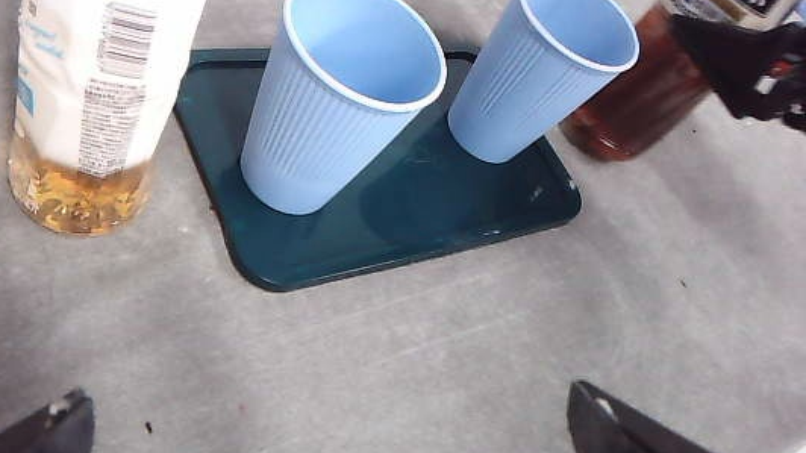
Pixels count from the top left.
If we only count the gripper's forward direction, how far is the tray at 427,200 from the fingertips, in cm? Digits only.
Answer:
31.3
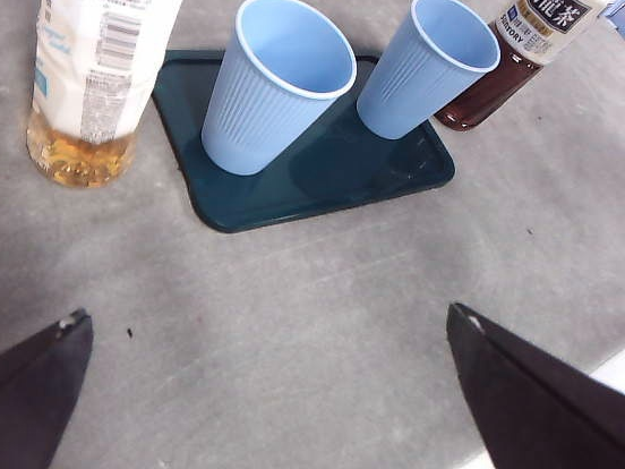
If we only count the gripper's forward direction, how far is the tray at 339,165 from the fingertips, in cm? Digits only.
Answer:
31.5
